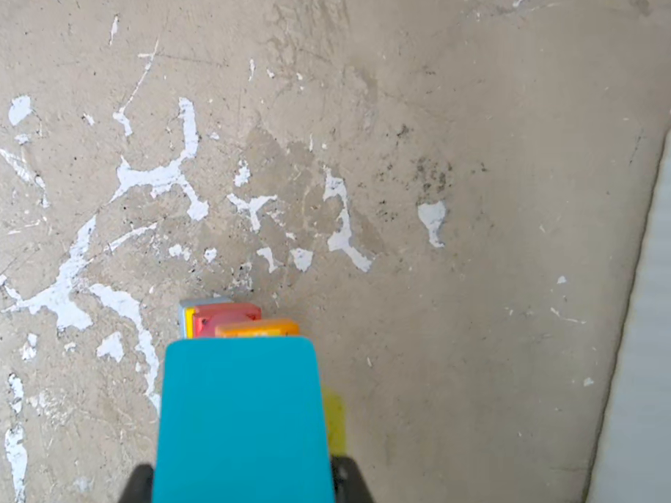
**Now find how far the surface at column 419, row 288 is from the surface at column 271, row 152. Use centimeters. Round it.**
13cm

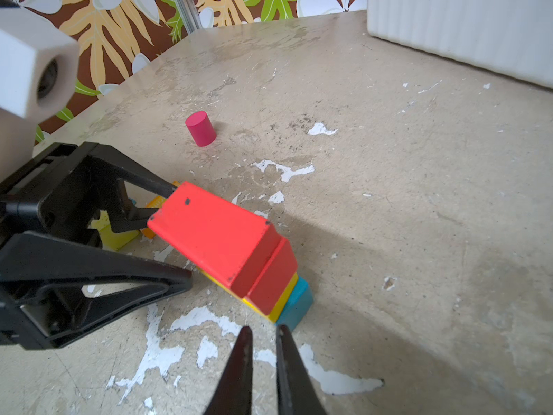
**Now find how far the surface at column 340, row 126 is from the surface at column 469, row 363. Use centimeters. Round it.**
21cm

